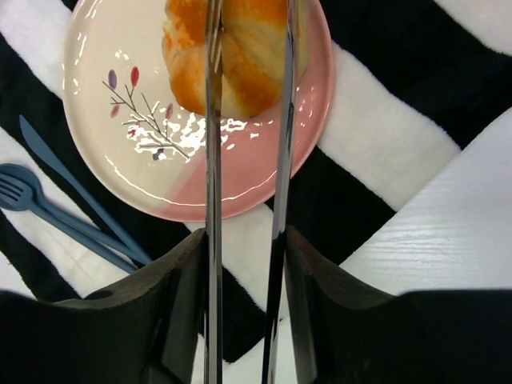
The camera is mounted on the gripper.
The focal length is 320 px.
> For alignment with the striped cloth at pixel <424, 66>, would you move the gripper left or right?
right
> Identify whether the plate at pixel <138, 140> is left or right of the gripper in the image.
left
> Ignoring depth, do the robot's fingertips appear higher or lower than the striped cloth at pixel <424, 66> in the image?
lower
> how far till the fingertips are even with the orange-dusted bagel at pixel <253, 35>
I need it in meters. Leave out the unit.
0.097
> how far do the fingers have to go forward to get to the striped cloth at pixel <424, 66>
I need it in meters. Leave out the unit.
0.112
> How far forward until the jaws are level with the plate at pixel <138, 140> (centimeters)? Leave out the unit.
10.9
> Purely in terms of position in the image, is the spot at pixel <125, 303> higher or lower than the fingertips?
lower
